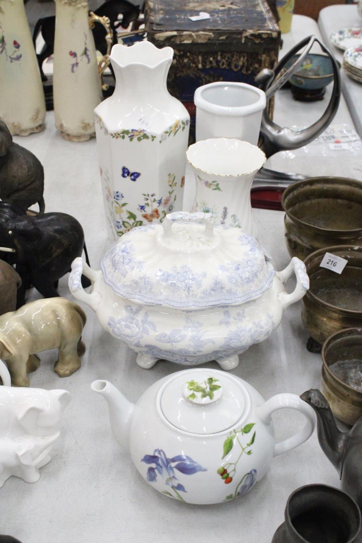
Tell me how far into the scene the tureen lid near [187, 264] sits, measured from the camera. 114.3 centimetres.
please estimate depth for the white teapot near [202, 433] 98.4 centimetres.
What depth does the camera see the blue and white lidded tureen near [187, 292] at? 112.3 centimetres.
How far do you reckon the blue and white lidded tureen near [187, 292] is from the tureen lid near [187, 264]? 4.2 centimetres.
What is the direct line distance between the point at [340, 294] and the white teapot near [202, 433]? 42.7 centimetres.
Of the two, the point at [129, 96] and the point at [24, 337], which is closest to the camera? The point at [24, 337].
